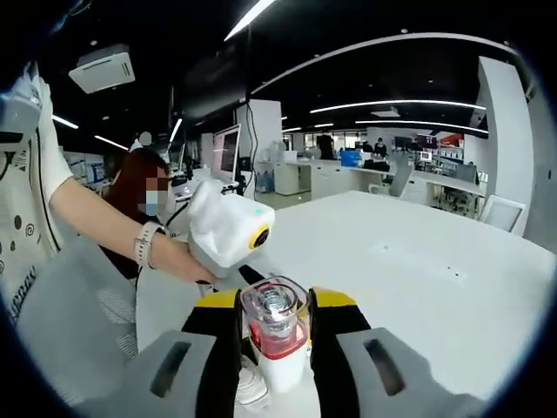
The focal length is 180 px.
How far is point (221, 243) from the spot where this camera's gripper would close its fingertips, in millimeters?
68

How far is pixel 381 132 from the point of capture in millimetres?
4443

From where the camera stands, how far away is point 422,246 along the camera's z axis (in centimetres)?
40.6

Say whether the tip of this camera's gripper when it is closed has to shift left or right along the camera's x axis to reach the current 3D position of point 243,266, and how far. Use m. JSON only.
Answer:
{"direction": "left", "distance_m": 0.047}

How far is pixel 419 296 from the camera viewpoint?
0.246m

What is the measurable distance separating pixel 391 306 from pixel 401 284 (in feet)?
0.240

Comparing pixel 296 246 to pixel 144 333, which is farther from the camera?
pixel 296 246

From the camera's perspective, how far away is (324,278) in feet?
1.171

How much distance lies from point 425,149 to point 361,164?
2853 mm

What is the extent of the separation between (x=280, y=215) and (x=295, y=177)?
3213 millimetres

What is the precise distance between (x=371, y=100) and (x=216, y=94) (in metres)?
4.817

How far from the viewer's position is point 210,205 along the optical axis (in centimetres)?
15.2

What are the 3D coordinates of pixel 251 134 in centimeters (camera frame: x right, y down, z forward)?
(-59.2, -180.3, 415.2)

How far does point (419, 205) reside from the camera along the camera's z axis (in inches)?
29.60

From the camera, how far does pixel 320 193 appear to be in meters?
2.990

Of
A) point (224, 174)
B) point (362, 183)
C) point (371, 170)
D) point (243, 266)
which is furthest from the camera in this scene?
point (362, 183)

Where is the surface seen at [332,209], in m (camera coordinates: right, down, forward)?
(0.251, -0.001, 0.785)

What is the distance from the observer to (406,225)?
0.558m

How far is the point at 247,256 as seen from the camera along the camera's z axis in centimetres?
17.2

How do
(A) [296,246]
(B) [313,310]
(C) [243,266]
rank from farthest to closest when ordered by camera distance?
(A) [296,246], (C) [243,266], (B) [313,310]

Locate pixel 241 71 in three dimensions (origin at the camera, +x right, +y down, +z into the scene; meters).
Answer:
(-0.117, -0.473, 0.497)

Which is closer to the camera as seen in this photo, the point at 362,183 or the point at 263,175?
the point at 362,183

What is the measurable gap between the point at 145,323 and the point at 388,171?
8.666 feet

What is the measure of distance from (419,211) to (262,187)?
3581 mm

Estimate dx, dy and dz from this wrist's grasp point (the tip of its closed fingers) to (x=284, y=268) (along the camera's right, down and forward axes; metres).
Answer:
(0.008, 0.078, 0.276)

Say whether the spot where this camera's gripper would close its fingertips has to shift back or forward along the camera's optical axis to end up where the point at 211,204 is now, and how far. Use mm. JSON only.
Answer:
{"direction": "forward", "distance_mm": 26}
